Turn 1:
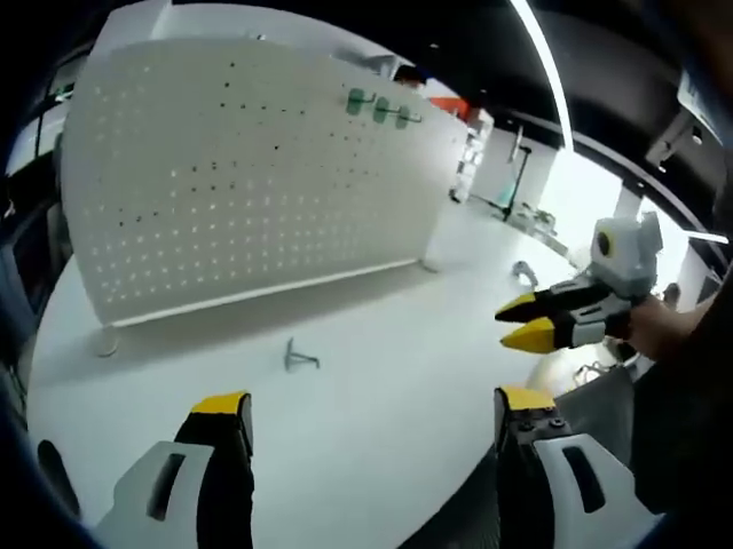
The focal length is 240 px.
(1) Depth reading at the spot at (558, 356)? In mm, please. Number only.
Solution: 401
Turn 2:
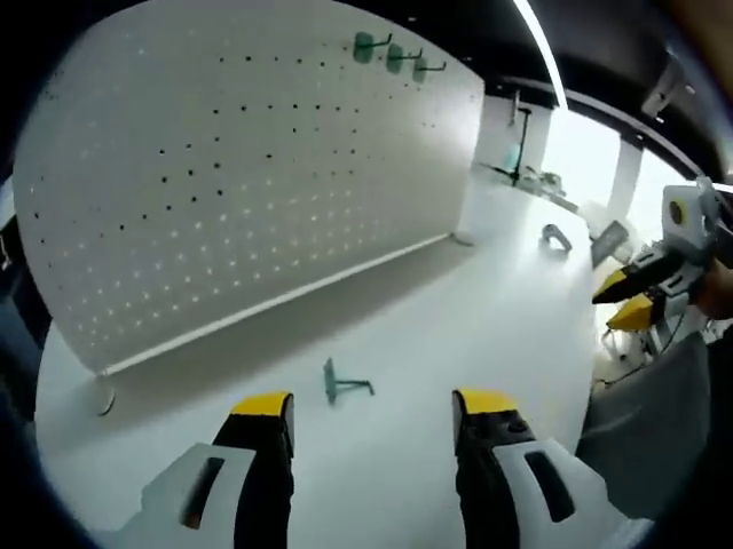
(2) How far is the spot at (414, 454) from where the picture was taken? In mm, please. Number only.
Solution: 158
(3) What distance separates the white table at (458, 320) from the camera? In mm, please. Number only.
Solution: 298
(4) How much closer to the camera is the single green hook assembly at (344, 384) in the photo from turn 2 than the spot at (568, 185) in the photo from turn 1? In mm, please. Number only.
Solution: 3331
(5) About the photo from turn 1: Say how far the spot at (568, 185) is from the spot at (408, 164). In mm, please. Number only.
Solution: 5441
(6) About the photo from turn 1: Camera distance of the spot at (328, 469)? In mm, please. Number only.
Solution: 177
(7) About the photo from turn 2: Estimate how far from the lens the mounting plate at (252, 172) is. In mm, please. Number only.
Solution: 195
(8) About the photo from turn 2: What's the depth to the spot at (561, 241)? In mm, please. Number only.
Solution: 596
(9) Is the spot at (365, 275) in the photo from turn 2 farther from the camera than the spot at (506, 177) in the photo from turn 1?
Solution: no
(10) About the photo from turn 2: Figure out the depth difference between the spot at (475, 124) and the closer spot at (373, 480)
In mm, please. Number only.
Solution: 251
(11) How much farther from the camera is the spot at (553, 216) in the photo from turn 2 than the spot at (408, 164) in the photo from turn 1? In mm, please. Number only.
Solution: 550
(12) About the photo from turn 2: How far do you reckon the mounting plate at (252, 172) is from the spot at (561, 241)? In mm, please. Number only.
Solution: 830
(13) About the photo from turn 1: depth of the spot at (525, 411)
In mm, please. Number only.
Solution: 75
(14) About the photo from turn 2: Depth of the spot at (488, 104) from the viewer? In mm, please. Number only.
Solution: 3692
